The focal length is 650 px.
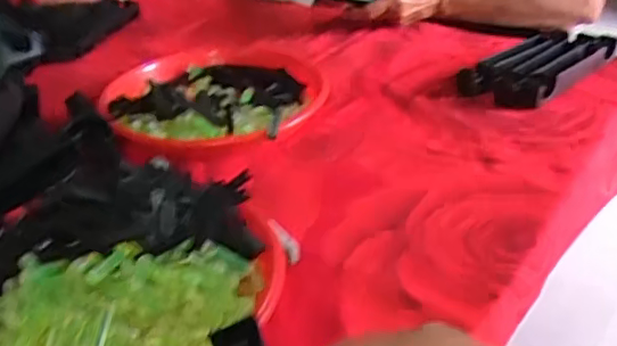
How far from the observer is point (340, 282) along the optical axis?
486mm

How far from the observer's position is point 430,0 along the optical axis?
0.930 metres

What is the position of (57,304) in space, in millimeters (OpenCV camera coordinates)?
(-164, 86, 423)

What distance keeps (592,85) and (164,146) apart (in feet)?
1.667

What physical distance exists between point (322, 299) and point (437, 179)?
7.75 inches

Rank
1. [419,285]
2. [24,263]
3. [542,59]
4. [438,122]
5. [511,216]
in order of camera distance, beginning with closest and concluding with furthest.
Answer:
[24,263], [419,285], [511,216], [438,122], [542,59]

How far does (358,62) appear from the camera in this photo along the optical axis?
82.6cm

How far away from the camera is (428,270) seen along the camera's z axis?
1.632 feet

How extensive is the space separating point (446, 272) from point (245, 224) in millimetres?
159

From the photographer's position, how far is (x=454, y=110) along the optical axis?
2.360ft

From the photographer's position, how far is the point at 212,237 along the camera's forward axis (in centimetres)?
46.9

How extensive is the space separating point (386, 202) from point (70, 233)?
27.0 centimetres

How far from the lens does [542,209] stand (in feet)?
1.860

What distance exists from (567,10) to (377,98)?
435mm

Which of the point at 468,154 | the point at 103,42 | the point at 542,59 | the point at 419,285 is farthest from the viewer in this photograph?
the point at 103,42

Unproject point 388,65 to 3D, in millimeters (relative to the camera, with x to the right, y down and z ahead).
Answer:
(104, -140, 839)

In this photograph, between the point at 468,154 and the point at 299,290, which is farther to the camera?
the point at 468,154

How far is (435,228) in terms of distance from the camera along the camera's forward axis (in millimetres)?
549

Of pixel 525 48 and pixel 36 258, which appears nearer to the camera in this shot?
pixel 36 258

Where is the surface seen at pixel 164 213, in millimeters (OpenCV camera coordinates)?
(-104, 29, 468)

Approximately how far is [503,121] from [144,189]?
0.404 metres

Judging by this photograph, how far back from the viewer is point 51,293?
0.426 meters
